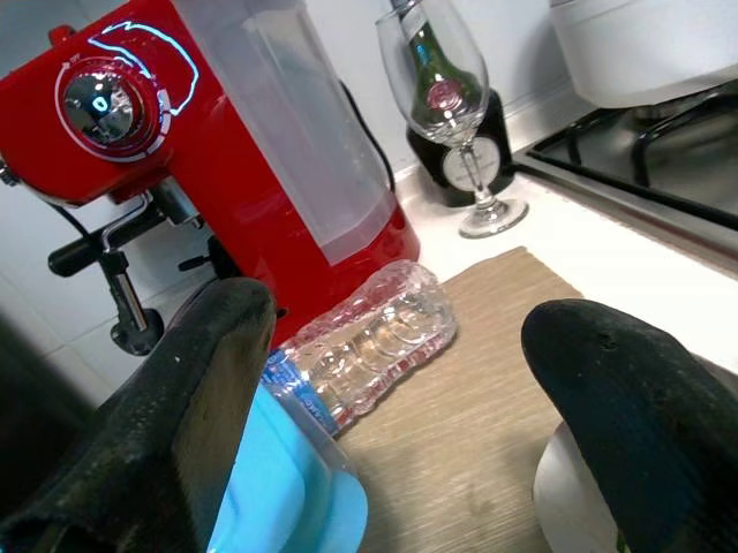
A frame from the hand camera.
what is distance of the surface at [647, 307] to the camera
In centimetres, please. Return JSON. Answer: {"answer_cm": 24.7}
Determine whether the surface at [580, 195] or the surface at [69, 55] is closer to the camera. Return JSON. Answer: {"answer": "surface at [69, 55]"}
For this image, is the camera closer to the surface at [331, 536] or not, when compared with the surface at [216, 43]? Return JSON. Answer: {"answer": true}
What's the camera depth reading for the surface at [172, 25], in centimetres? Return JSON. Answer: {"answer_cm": 29.5}
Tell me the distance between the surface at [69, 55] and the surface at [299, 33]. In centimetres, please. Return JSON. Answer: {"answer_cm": 15.0}
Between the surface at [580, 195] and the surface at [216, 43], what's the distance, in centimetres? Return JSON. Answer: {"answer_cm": 30.1}
